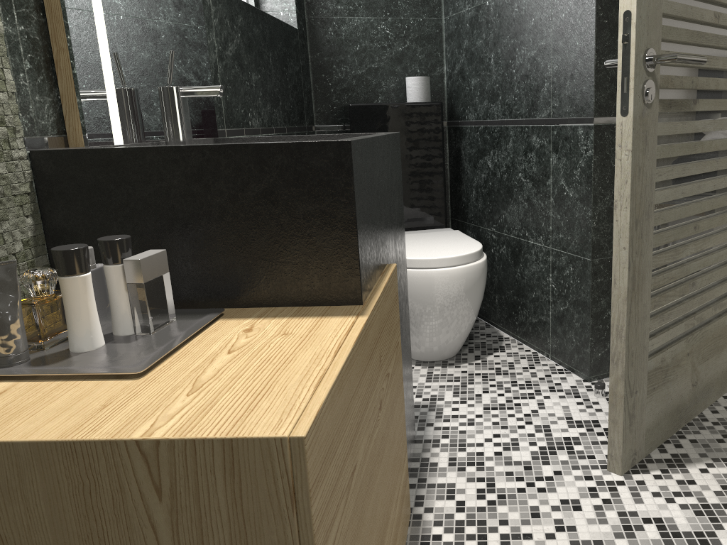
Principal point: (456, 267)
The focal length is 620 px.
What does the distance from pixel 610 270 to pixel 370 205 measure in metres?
1.42

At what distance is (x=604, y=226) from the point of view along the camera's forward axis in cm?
246

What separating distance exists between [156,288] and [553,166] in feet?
34.0

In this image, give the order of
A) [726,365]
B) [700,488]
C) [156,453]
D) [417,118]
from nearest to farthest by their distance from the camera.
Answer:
[156,453] < [700,488] < [726,365] < [417,118]

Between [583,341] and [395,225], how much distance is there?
45.7 inches

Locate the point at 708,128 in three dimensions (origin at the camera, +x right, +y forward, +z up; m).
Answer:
(0.81, 2.00, 0.45)

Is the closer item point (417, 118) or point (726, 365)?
point (726, 365)

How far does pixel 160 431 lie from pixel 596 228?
196cm

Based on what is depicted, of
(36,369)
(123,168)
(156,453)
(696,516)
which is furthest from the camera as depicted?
(696,516)

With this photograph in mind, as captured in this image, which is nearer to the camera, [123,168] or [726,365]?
[123,168]

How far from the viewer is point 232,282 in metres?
1.23

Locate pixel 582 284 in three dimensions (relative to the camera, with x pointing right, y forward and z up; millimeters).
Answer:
(516, 2539, -67)

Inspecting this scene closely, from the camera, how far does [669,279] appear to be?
196 cm

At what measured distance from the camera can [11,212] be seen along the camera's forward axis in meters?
1.13

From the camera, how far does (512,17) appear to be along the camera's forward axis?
2.76 m

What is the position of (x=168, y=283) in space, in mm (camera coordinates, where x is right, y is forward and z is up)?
(-2761, 5948, -150)

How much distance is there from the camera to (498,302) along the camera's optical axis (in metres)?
3.24

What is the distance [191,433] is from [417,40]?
301cm

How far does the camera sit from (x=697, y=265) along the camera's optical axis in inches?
82.2

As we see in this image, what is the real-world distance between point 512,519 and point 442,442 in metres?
0.48

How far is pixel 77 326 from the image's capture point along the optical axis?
1.01m

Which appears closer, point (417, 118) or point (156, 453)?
point (156, 453)

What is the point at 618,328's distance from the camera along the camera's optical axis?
71.5 inches
